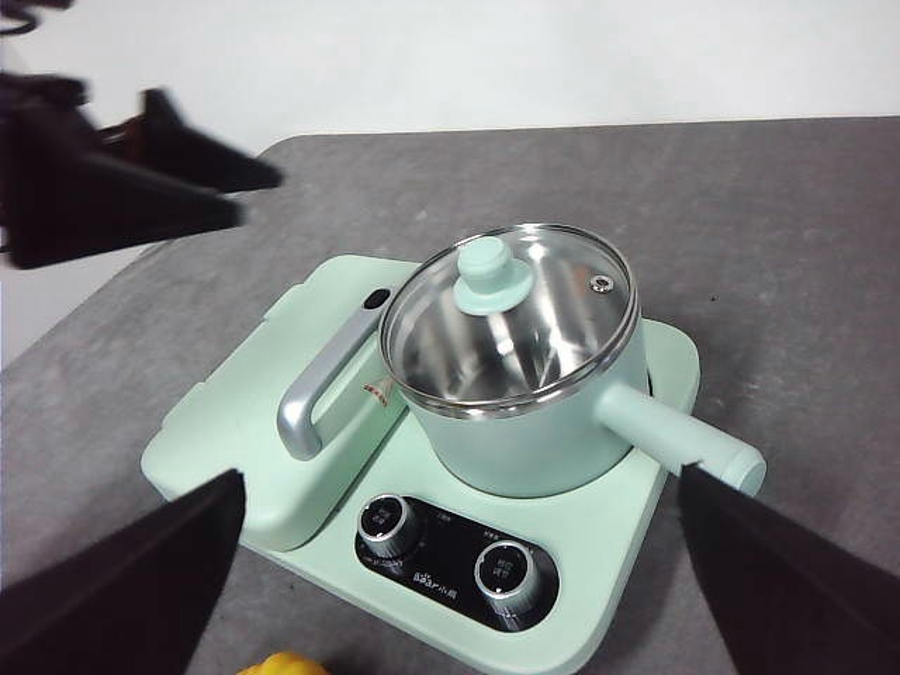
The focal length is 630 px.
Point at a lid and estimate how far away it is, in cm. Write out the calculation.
Pixel: (498, 326)
Endpoints: (389, 368), (628, 271)
Span in pixels = sqrt((628 - 389)**2 + (368 - 271)**2) = 258 px
Physical span ~ 15.0 cm
Depth = focal length * physical span / span in pixels = 630 * 15.0 / 258 = 36.6 cm
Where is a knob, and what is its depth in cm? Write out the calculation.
Pixel: (388, 526)
Endpoints: (370, 499), (405, 552)
Span in pixels = sqrt((405 - 370)**2 + (552 - 499)**2) = 64 px
Physical span ~ 3.8 cm
Depth = focal length * physical span / span in pixels = 630 * 3.8 / 64 = 37.4 cm
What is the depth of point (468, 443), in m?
0.357
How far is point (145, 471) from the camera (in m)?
0.465
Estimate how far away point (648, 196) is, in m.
0.657
